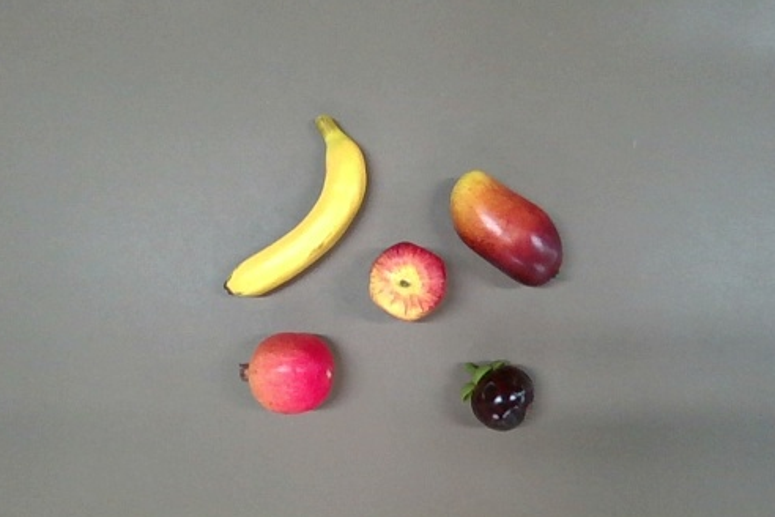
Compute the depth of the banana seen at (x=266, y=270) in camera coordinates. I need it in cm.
57.1
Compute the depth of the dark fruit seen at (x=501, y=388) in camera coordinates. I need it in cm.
55.0
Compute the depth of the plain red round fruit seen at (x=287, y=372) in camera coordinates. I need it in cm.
54.5
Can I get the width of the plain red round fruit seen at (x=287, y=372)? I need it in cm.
8.7
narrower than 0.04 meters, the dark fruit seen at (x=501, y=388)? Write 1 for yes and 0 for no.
0
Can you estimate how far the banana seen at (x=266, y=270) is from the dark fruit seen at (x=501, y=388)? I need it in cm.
24.2
